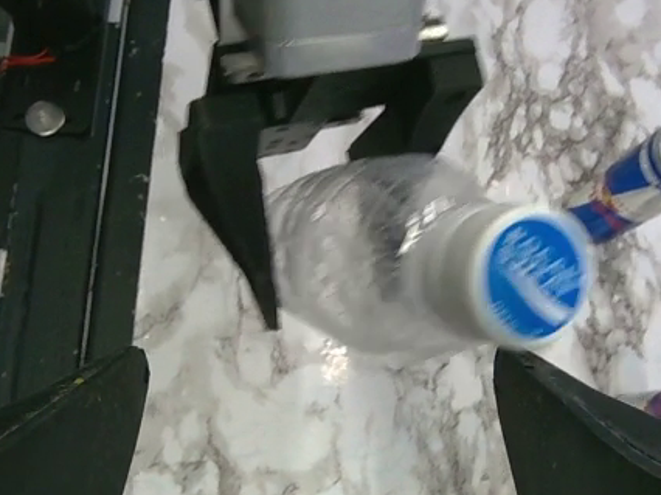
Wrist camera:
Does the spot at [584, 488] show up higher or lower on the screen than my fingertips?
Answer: Lower.
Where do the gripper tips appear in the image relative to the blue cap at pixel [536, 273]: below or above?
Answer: Below.
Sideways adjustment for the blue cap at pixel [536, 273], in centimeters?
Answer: Right: 4.4 centimeters.
